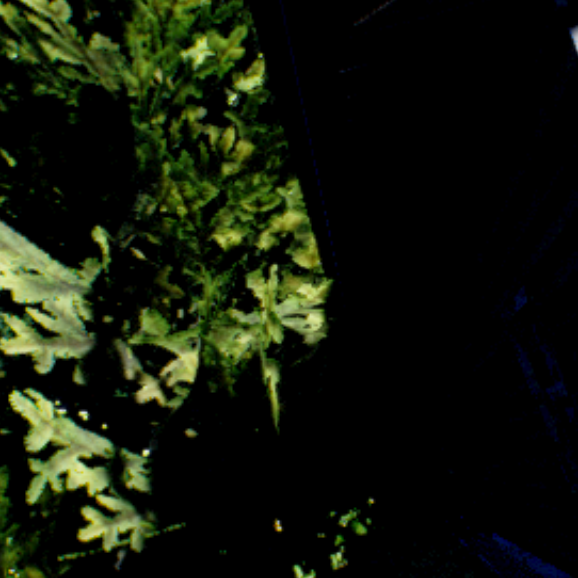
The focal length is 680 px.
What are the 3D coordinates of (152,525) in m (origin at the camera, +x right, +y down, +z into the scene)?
(-1.23, 2.27, 6.91)

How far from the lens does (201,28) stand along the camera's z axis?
29.8 ft

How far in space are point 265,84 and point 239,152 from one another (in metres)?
2.16

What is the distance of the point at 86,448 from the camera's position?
6.66 metres

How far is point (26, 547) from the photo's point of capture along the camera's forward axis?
19.9 ft

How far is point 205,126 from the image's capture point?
9062 mm

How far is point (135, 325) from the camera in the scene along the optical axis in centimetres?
746

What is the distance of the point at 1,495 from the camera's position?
241 inches

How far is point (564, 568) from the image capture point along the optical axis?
649 centimetres

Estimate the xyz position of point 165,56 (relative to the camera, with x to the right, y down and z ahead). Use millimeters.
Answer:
(-1337, -2686, 8332)

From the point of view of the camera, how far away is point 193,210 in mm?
7614

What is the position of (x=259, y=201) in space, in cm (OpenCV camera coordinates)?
(-27, -101, 807)

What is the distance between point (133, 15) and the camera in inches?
344
